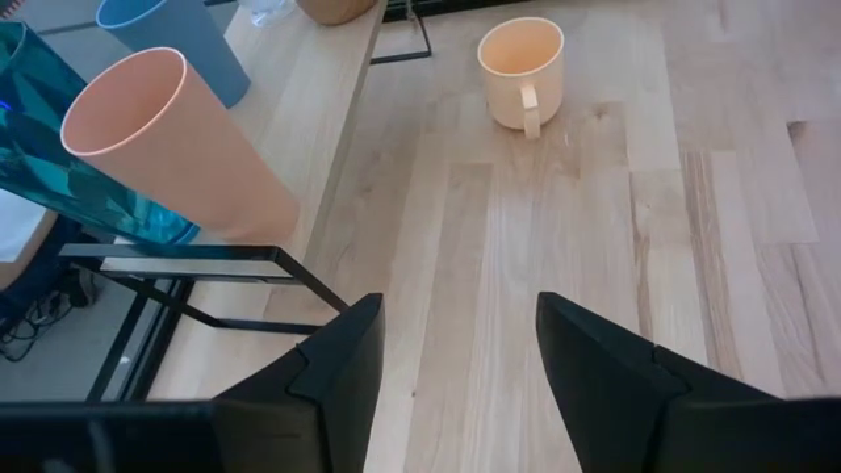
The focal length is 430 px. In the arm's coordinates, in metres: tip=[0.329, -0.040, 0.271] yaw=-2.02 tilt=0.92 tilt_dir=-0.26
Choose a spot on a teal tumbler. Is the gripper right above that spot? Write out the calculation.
Teal tumbler: at (45, 175)
Where the gripper would land: (518, 440)
Error right in the picture ≈ -0.253 m
Error up in the picture ≈ 0.124 m
Picture right, in the arm's axes = (cos(yaw), sin(yaw)) = (cos(-2.02), sin(-2.02)) = (-0.434, -0.901)
Picture up, in the arm's axes = (-sin(yaw), cos(yaw)) = (0.901, -0.434)
Move = error right · picture right + error up · picture up = -0.253 · (-0.434, -0.901) + 0.124 · (0.901, -0.434) = (0.222, 0.174) m
New position = tip + move = (0.329, -0.040) + (0.222, 0.174) = (0.551, 0.134) m
Length of the move = √(0.222² + 0.174²) = 0.282 m
Lined up (within 0.02 m)? 0.282 ≥ 0.02, so no
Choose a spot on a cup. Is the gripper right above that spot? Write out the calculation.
Cup: at (521, 46)
Where the gripper would land: (518, 440)
Error right in the picture ≈ 0.049 m
Error up in the picture ≈ 0.383 m
Picture right, in the arm's axes = (cos(yaw), sin(yaw)) = (cos(-2.02), sin(-2.02)) = (-0.434, -0.901)
Picture up, in the arm's axes = (-sin(yaw), cos(yaw)) = (0.901, -0.434)
Move = error right · picture right + error up · picture up = 0.049 · (-0.434, -0.901) + 0.383 · (0.901, -0.434) = (0.324, -0.210) m
New position = tip + move = (0.329, -0.040) + (0.324, -0.210) = (0.653, -0.250) m
Length of the move = √(0.324² + (-0.210)²) = 0.386 m
Lined up (within 0.02 m)? 0.386 ≥ 0.02, so no
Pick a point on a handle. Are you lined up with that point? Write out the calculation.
Handle: at (527, 91)
Where the gripper would land: (518, 440)
Error right in the picture ≈ 0.047 m
Error up in the picture ≈ 0.299 m
Picture right, in the arm's axes = (cos(yaw), sin(yaw)) = (cos(-2.02), sin(-2.02)) = (-0.434, -0.901)
Picture up, in the arm's axes = (-sin(yaw), cos(yaw)) = (0.901, -0.434)
Move = error right · picture right + error up · picture up = 0.047 · (-0.434, -0.901) + 0.299 · (0.901, -0.434) = (0.249, -0.172) m
New position = tip + move = (0.329, -0.040) + (0.249, -0.172) = (0.578, -0.212) m
Length of the move = √(0.249² + (-0.172)²) = 0.303 m
Lined up (within 0.02 m)? 0.303 ≥ 0.02, so no
